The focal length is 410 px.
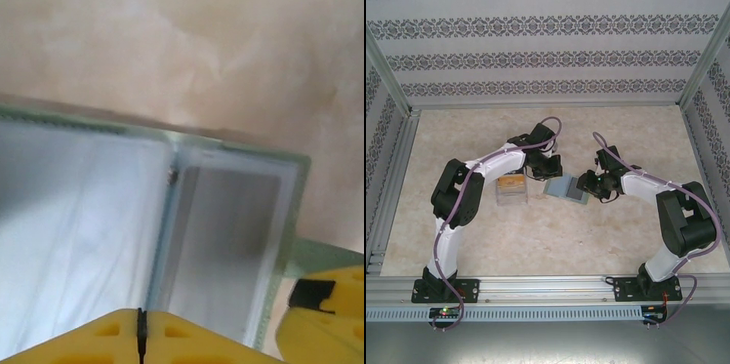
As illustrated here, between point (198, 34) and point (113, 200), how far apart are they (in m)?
0.066

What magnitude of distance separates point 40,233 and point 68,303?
0.094ft

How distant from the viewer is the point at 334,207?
22.6 cm

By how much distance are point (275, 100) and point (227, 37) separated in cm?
3.8

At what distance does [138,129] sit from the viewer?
13.8cm

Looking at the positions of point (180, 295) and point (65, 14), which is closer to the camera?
point (65, 14)

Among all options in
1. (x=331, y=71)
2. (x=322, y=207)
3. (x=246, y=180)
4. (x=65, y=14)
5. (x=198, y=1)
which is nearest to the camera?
(x=65, y=14)

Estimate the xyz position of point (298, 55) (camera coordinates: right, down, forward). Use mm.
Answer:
(50, -54, 179)

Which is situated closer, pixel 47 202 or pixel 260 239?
pixel 47 202

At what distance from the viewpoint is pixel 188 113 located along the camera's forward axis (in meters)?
0.149

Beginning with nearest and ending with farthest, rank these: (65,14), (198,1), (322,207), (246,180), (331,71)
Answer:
(65,14) → (198,1) → (246,180) → (331,71) → (322,207)

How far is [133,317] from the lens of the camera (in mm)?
85

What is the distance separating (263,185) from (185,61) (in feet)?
0.212

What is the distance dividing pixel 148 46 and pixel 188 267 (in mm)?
83

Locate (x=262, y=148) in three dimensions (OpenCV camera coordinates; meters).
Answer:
(0.034, -0.014, 0.179)

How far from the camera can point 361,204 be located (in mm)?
243

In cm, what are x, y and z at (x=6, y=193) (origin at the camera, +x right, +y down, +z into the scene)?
(-5.2, 0.3, 11.5)

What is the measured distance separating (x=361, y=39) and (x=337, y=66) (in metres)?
0.021

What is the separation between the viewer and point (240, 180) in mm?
168

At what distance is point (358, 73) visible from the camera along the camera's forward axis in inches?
8.24

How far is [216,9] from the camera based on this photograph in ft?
0.480

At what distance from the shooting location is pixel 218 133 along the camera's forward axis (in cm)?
16.1

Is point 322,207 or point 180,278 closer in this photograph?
point 180,278
